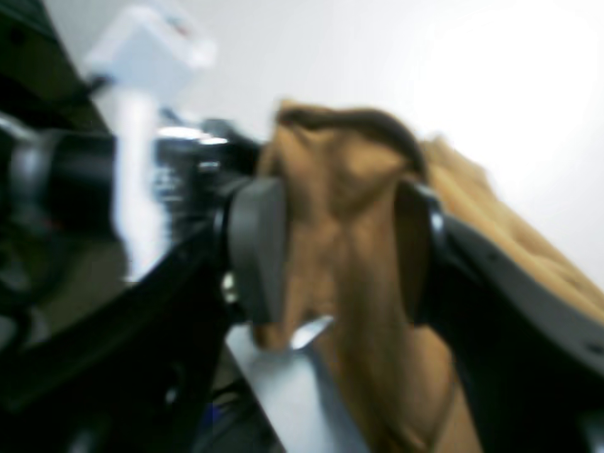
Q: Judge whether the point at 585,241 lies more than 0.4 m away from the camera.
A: No
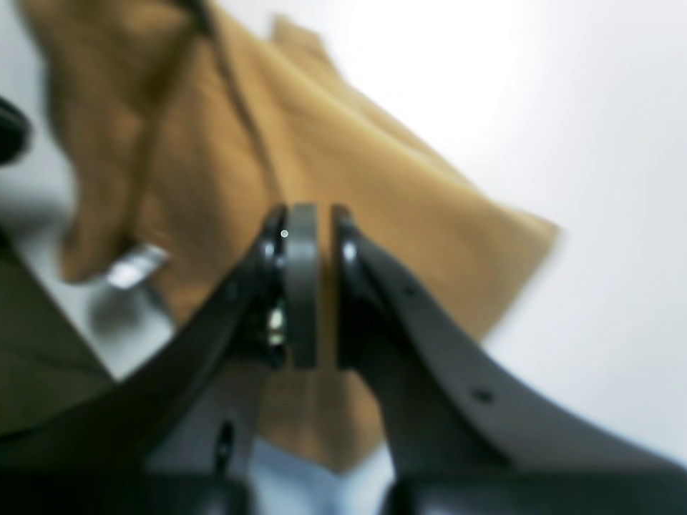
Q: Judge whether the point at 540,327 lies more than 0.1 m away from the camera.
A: Yes
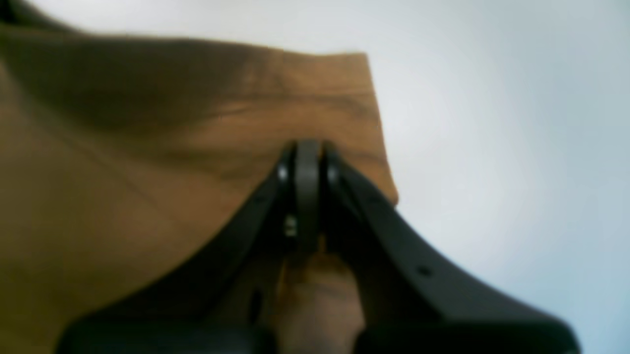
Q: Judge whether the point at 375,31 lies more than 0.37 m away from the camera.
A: No
